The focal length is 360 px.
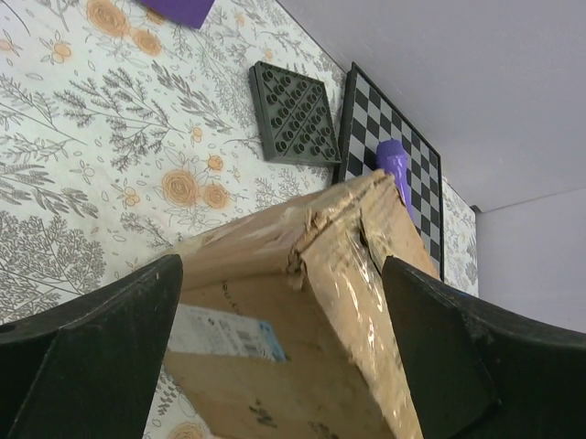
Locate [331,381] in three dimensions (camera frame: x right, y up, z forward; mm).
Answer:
(22, -74, 167)

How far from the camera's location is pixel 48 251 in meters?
0.27

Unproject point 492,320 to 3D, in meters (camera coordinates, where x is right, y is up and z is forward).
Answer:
(0.048, -0.023, 0.082)

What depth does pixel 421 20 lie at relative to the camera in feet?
1.86

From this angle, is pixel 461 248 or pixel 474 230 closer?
pixel 461 248

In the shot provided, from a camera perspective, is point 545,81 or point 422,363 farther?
point 545,81

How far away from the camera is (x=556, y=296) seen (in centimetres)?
74.6

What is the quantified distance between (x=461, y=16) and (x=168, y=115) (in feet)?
1.57

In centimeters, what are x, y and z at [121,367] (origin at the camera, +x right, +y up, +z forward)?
(-4.5, -3.9, 9.7)

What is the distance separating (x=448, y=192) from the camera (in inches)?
32.84

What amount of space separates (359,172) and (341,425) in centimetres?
42.0

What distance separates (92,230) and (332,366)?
9.31 inches

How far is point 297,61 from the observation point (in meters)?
0.55

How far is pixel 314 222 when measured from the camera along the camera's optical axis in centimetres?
15.5

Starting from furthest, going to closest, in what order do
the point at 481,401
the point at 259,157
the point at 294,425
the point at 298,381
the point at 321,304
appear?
the point at 259,157 > the point at 294,425 > the point at 298,381 > the point at 321,304 > the point at 481,401

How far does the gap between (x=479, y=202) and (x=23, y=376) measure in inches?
40.50

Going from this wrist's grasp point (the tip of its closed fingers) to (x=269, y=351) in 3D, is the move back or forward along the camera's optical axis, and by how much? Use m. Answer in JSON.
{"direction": "forward", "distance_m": 0.036}

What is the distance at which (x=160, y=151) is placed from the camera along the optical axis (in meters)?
0.36

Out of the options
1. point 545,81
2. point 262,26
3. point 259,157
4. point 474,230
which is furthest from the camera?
point 474,230

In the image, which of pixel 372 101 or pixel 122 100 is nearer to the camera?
pixel 122 100

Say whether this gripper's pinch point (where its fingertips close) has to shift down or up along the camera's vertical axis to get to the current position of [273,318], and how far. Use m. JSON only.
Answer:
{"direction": "down", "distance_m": 0.027}

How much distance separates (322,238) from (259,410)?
0.15m

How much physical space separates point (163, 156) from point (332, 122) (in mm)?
307

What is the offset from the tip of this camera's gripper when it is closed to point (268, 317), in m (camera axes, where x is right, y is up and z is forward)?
(-0.007, -0.027, 0.019)

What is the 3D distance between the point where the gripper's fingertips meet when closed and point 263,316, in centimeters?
3.5

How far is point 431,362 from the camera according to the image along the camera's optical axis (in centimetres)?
10.3

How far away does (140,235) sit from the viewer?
32.5 cm
